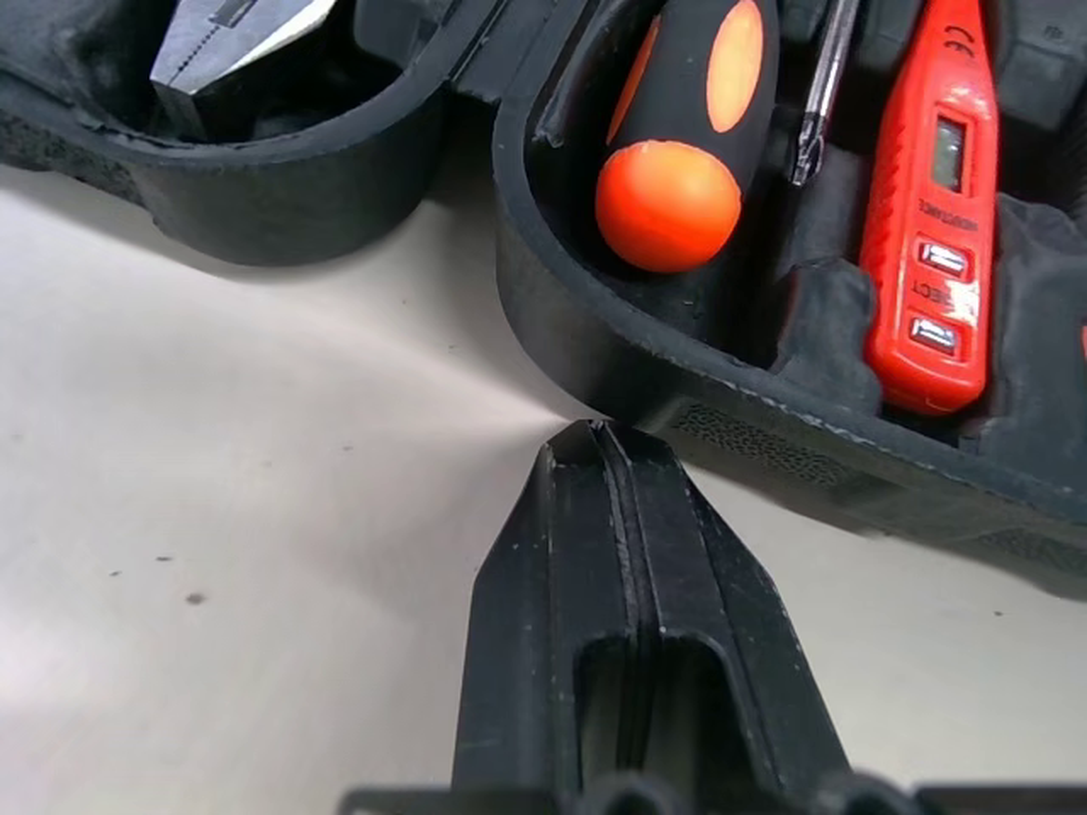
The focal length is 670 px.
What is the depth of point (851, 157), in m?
0.113
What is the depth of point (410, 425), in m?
0.099
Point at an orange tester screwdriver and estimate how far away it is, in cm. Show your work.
Position in the image: (926, 204)
Edges: (868, 204), (996, 209)
Size in the image = √((996 − 868)² + (209 − 204)²) = 128 px
Physical size ≈ 1.9 cm
Distance from the camera = focal length × physical size ÷ size in the image = 670 × 1.9 ÷ 128 = 9.9 cm
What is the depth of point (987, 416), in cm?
8.9
